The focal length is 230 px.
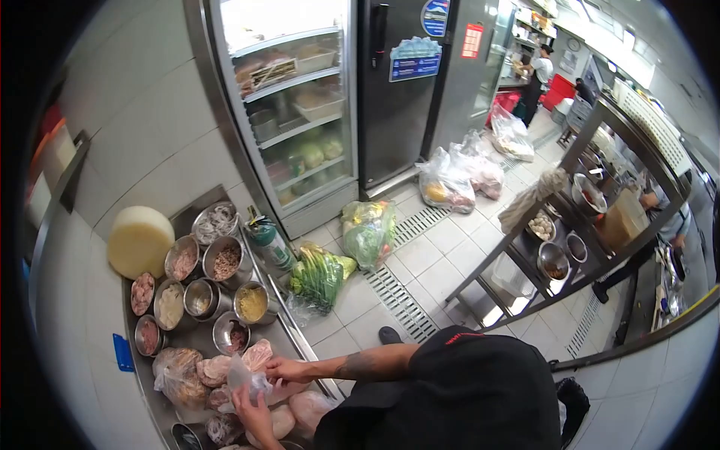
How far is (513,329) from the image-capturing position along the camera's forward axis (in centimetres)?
142.6

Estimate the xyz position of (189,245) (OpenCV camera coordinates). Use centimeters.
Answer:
(-82.4, 6.4, 76.0)

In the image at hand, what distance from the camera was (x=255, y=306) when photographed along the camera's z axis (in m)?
0.641

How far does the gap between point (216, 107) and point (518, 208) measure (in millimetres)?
1117

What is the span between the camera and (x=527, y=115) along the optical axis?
3058mm

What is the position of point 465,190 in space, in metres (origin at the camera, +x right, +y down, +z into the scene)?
(0.783, -0.362, 1.970)

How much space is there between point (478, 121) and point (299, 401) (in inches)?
113.97

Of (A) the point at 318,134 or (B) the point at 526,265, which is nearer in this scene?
(B) the point at 526,265

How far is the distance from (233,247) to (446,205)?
1685 mm

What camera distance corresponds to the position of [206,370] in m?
0.462

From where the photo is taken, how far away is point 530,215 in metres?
0.667

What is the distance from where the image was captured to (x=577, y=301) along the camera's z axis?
1.439m

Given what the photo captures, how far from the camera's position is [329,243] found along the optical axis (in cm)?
174.5

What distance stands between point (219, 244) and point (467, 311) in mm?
1442

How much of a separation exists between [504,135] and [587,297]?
2176 millimetres

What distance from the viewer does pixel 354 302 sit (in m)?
1.535

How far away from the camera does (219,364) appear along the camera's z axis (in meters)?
0.499

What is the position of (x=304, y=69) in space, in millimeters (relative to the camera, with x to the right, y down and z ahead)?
(-369, -802, 906)

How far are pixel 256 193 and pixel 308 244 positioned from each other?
59.6cm
